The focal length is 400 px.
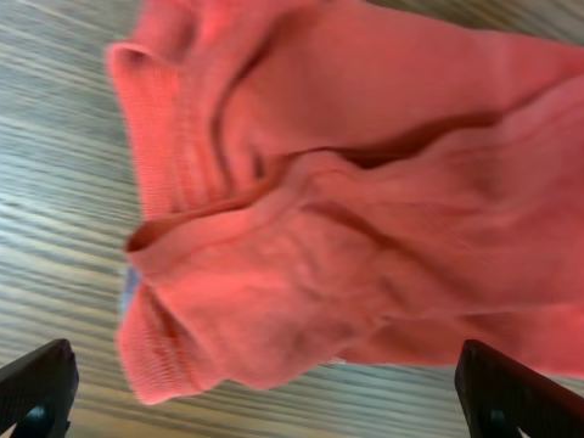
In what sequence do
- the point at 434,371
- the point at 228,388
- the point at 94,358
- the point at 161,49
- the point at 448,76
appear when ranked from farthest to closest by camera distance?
the point at 434,371 → the point at 228,388 → the point at 94,358 → the point at 448,76 → the point at 161,49

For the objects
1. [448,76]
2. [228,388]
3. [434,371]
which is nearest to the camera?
[448,76]

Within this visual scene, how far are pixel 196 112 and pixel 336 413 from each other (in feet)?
0.613

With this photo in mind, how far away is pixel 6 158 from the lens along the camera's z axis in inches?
4.93

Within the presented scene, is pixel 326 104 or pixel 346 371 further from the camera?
pixel 346 371

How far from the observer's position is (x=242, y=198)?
139 millimetres

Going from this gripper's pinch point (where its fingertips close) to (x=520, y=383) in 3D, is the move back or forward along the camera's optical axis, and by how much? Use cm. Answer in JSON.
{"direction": "back", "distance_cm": 2.0}

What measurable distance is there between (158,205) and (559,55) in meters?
0.150

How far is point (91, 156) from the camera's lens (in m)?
0.131

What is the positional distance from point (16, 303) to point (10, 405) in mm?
102

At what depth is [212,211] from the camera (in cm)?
13.9

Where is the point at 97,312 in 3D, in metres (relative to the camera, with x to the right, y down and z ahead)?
(-0.082, 0.039, 0.162)

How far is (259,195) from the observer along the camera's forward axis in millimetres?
140

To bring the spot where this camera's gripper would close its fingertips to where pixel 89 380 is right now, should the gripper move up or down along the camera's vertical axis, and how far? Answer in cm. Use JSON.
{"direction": "down", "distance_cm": 4.2}

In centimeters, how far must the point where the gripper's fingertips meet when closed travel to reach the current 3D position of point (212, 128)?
7.5

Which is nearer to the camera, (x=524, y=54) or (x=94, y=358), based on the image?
(x=524, y=54)

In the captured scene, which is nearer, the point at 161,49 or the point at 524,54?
the point at 161,49

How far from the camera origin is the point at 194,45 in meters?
0.118

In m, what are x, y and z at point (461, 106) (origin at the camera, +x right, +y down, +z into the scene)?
(0.061, -0.040, 0.145)

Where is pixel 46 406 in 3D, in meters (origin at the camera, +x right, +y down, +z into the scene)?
(-0.052, 0.040, 0.081)

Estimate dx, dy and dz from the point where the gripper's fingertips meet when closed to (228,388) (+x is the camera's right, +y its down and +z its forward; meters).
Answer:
(-0.027, 0.053, 0.106)

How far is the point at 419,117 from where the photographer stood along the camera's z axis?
144 millimetres

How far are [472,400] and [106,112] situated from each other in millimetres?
131

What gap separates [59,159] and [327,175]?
9.2 cm

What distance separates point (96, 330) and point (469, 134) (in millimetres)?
170

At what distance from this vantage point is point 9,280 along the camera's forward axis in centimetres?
14.6

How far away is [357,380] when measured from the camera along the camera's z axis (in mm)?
217
